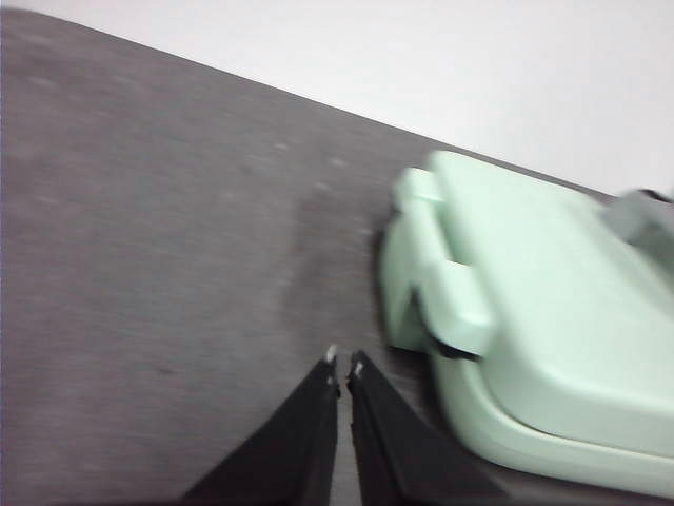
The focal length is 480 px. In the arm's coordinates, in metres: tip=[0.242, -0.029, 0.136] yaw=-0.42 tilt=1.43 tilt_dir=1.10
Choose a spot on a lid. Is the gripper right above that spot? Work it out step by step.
Lid: at (576, 363)
Spot straight below the gripper: below the image
Gap right in the image ≈ 0.115 m
Gap up in the image ≈ 0.070 m
Image right, in the arm's axes = (cos(yaw), sin(yaw)) = (cos(-0.42), sin(-0.42)) = (0.913, -0.408)
Image up, in the arm's axes = (-sin(yaw), cos(yaw)) = (0.408, 0.913)
Move = gap right × image right + gap up × image up = 0.115 × (0.913, -0.408) + 0.070 × (0.408, 0.913) = (0.134, 0.017) m
Target = tip + move = (0.242, -0.029) + (0.134, 0.017) = (0.376, -0.012) m
Distance to move = √(0.134² + 0.017²) = 0.135 m
Lined up (within 0.02 m)? 0.135 ≥ 0.02, so no
